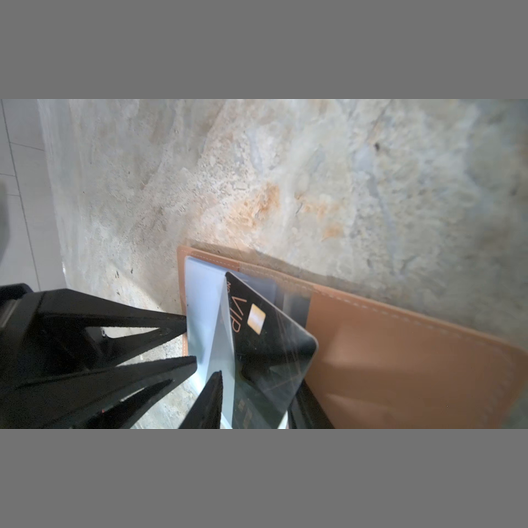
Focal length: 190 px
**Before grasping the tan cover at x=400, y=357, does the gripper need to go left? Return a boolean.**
false

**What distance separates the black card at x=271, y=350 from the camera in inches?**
3.2

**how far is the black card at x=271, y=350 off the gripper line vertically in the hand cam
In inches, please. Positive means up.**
0.9

